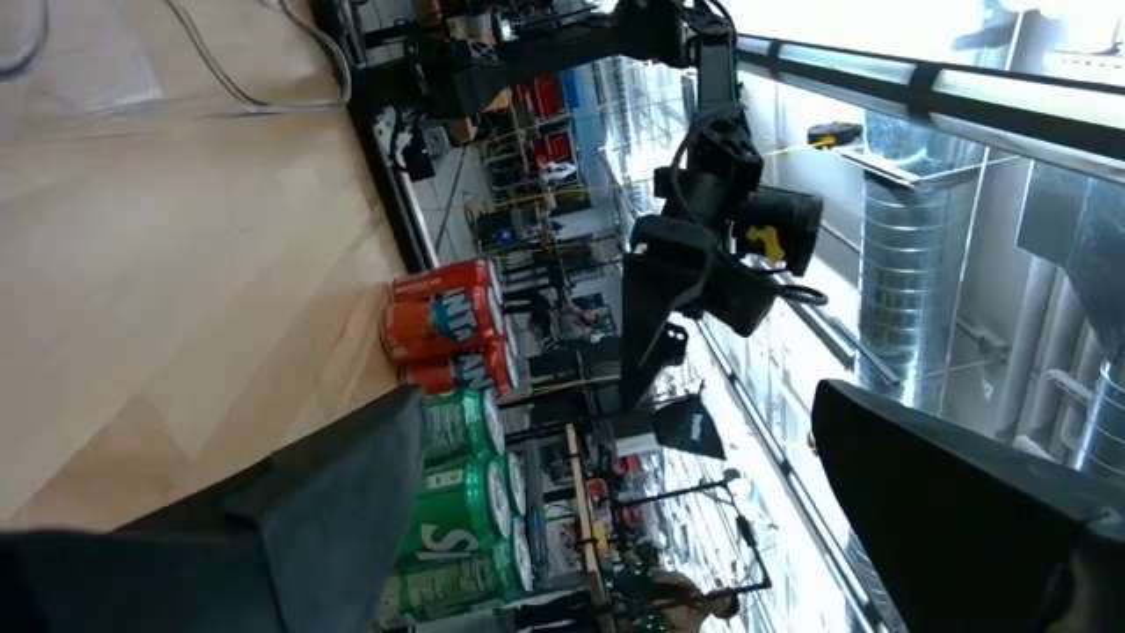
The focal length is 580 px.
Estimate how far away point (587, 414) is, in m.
3.58
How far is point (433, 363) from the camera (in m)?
0.68
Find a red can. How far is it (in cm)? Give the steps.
Location: (440, 326)
Endpoints: (437, 296), (448, 353)
Size in pixels = √((448 − 437)² + (353 − 296)²) = 58 px
Actual size ≈ 6.8 cm
Depth = focal length × actual size / size in pixels = 580 × 6.8 / 58 = 68.0 cm
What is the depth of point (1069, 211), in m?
2.21
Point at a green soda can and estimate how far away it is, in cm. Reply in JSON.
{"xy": [450, 588], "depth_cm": 43.1}
